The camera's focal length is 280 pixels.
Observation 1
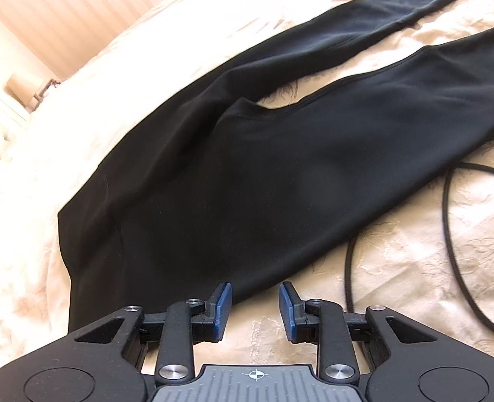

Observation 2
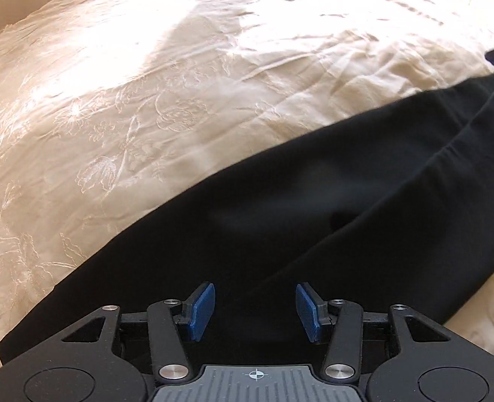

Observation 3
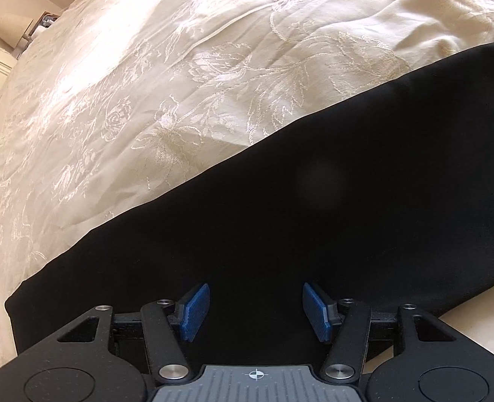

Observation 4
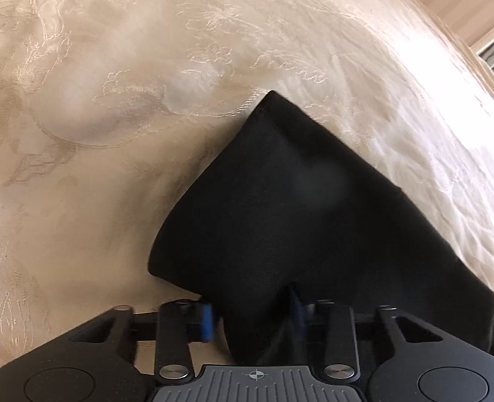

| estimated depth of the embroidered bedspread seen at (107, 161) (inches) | 6 |
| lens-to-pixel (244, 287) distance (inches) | 5 |
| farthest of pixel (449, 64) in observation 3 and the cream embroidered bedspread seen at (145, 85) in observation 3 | cream embroidered bedspread seen at (145, 85) in observation 3 |
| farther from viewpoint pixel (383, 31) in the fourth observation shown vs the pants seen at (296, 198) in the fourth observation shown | pixel (383, 31) in the fourth observation shown |
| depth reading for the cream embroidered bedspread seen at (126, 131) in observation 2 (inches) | 11 |
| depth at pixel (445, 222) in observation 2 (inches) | 8 |
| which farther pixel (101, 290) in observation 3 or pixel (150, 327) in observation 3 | pixel (101, 290) in observation 3 |
